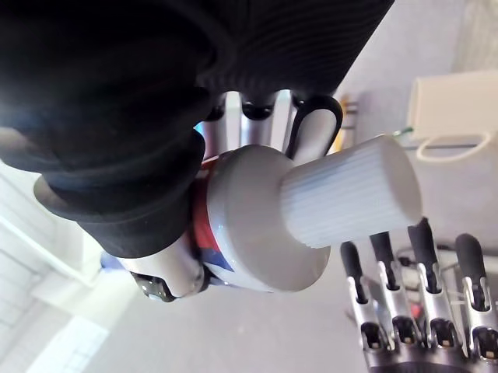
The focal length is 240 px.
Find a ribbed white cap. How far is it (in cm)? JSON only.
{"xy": [350, 190], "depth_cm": 6.5}
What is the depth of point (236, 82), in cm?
7.2
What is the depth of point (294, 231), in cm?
7.9
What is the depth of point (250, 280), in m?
0.080
